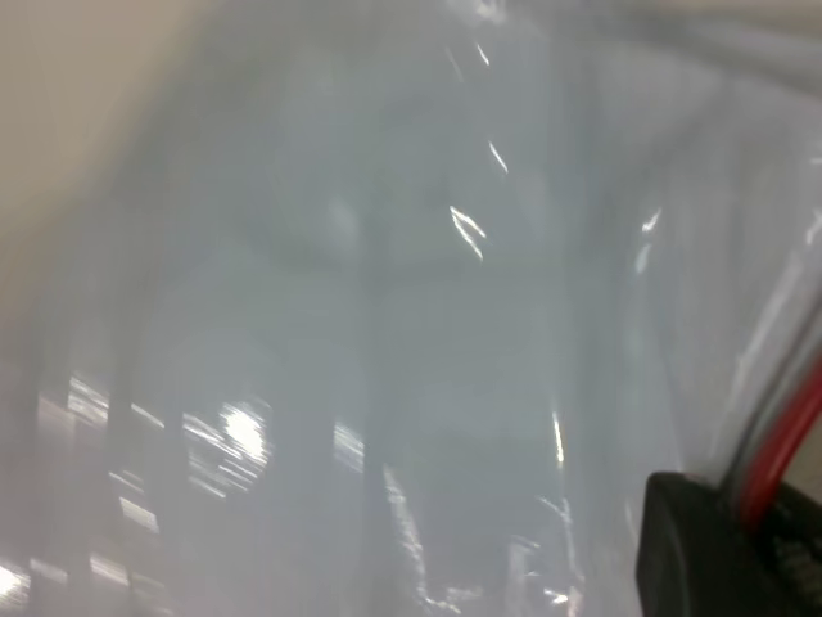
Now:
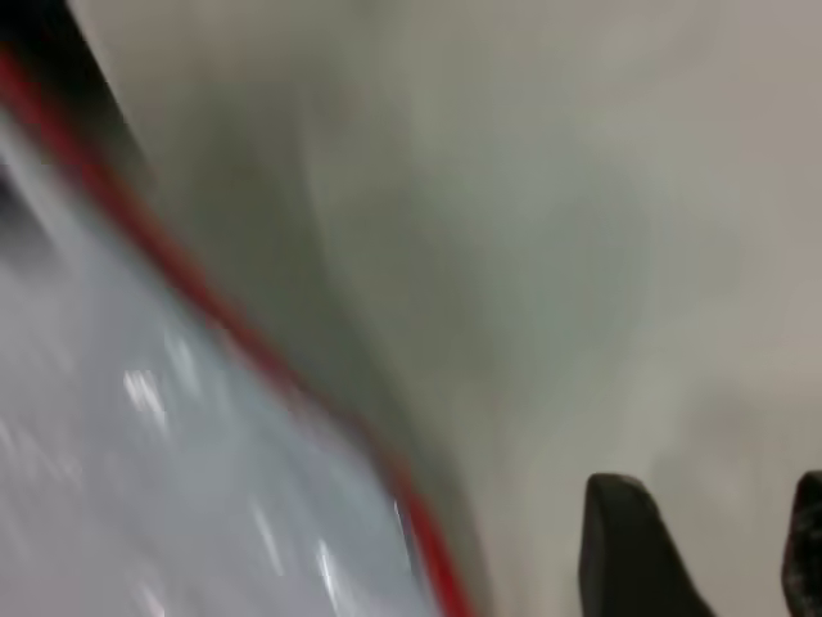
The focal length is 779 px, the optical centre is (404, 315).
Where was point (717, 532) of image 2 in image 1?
out of view
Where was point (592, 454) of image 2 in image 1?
out of view
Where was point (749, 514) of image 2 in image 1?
out of view
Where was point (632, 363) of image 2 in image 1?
out of view
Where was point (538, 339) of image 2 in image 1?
out of view
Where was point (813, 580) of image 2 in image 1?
on the gripper
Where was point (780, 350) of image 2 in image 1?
out of view
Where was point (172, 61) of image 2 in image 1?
out of view
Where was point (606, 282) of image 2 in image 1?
out of view
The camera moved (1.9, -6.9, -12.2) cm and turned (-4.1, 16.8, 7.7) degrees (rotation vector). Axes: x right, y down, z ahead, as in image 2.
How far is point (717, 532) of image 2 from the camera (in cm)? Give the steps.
Same point in image 1: out of view, so can't triangulate
Depth by eye ≈ 25.5 cm
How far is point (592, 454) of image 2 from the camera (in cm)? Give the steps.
Same point in image 1: out of view, so can't triangulate
Depth by eye ≈ 26.4 cm
